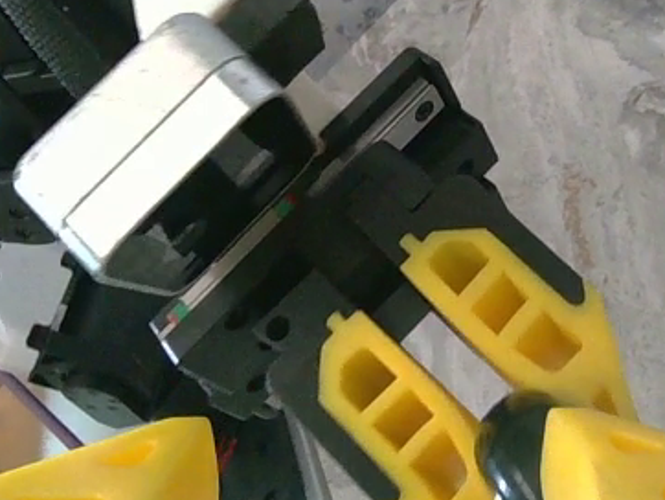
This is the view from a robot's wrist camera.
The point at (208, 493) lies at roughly 9.6 centimeters from the camera.
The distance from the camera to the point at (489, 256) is 14.9 centimeters.
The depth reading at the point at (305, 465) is 43.8 centimeters.
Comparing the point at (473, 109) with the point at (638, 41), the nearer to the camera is the point at (638, 41).
